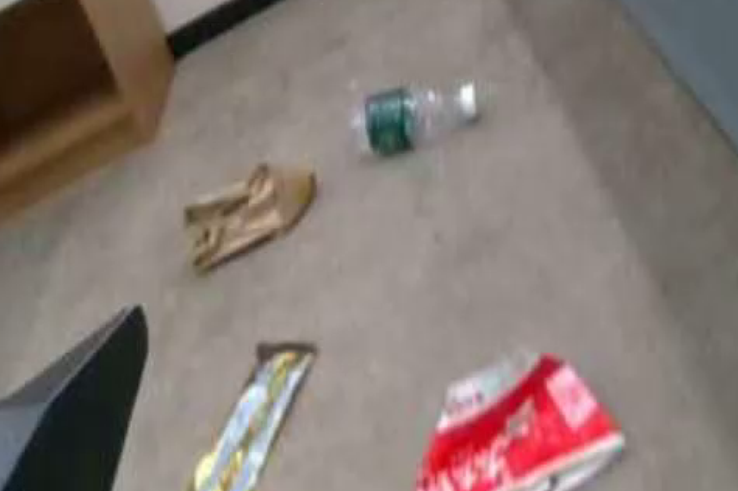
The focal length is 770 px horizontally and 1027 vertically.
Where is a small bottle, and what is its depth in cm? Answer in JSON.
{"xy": [414, 114], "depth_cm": 99.0}
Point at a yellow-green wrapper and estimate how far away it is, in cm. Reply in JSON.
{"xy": [246, 448], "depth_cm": 73.2}
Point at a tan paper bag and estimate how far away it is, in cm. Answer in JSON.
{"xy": [249, 213], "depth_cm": 99.0}
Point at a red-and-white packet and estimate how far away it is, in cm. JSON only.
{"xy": [511, 459], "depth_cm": 58.4}
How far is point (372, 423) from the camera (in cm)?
69.7
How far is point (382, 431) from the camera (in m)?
0.686
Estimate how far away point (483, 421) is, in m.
0.593
